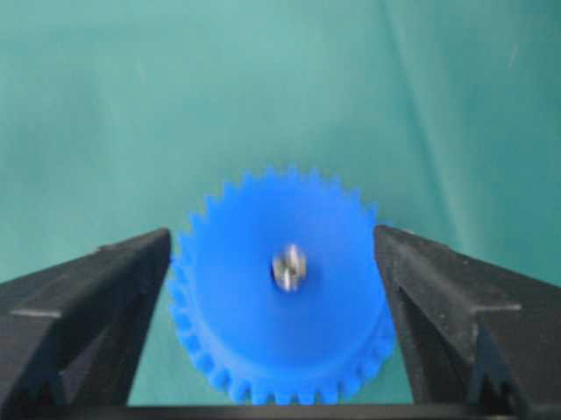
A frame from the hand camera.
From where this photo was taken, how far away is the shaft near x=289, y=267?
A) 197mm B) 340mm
A
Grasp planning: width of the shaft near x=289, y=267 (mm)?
12mm
